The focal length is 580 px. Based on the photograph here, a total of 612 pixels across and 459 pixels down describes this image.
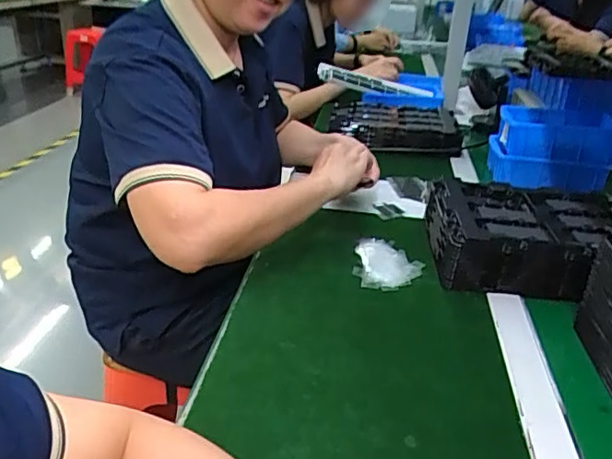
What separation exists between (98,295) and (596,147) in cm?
86.9

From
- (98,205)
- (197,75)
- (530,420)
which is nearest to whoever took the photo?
(530,420)

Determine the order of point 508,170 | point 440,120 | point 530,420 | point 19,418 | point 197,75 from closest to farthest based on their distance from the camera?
point 19,418, point 530,420, point 197,75, point 508,170, point 440,120

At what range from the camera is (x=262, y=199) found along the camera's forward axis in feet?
2.303

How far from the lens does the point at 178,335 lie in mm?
863

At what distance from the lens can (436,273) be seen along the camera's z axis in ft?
2.434

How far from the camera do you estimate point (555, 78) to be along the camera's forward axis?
3.825ft

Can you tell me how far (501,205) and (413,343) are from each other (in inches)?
12.70

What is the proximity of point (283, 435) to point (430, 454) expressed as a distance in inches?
4.87

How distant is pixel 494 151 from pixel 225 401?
77.5 cm

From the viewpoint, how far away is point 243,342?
60.3 centimetres

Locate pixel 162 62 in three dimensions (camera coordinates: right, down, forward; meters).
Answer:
(-0.170, -0.198, 0.683)

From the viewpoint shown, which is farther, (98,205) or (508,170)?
(508,170)

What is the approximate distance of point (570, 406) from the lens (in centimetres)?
56.1

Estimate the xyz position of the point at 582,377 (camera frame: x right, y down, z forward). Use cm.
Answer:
(28.1, 15.0, 58.5)

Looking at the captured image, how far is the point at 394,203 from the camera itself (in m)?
0.969

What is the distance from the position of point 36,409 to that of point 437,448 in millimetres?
318

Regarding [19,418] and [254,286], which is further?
[254,286]

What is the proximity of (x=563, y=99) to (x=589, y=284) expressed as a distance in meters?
0.634

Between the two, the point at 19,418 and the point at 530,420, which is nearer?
the point at 19,418

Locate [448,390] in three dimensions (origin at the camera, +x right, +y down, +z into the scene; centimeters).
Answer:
(13.3, 15.1, 54.0)

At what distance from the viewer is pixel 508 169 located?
3.441 ft

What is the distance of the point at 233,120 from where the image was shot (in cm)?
77.5
